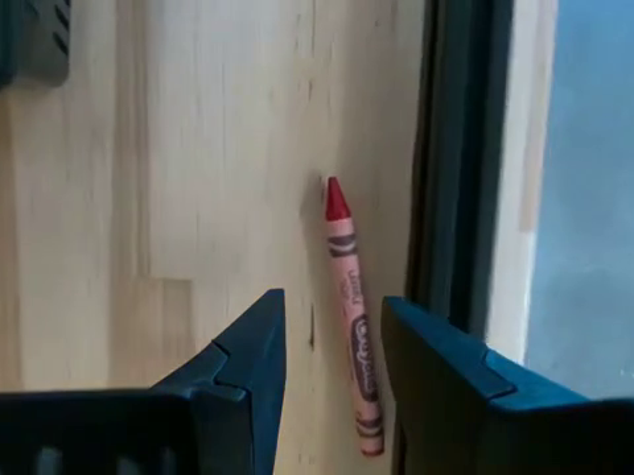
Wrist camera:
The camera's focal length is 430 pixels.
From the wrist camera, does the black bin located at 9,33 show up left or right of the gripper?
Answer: With respect to the fingers, the black bin located at 9,33 is located on the left.
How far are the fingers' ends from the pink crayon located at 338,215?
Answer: The gap from the gripper tips to the pink crayon located at 338,215 is around 37 mm.
